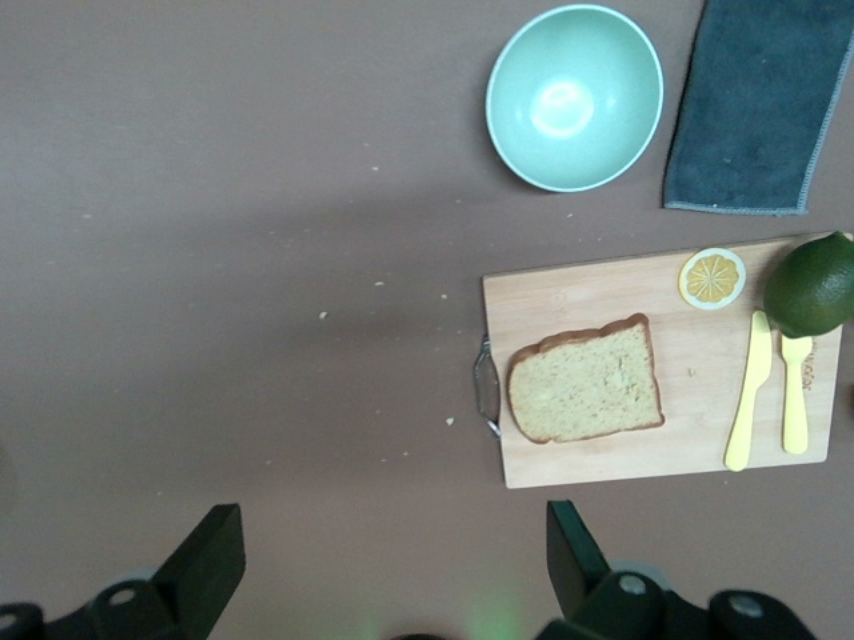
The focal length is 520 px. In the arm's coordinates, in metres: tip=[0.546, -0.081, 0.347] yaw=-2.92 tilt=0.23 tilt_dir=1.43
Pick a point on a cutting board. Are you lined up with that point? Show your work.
Cutting board: at (641, 440)
Spot straight below the gripper: (444, 267)
Error right in the picture ≈ 0.204 m
Error up in the picture ≈ -0.178 m
Picture right, in the arm's axes = (cos(yaw), sin(yaw)) = (cos(-2.92), sin(-2.92)) = (-0.976, -0.220)
Picture up, in the arm's axes = (-sin(yaw), cos(yaw)) = (0.220, -0.976)
Move = error right · picture right + error up · picture up = 0.204 · (-0.976, -0.220) + (-0.178) · (0.220, -0.976) = (-0.238, 0.129) m
Target = tip + move = (0.546, -0.081) + (-0.238, 0.129) = (0.308, 0.048) m
Length of the move = √((-0.238)² + 0.129²) = 0.271 m
Lined up (within 0.02 m)? 0.271 ≥ 0.02, so no
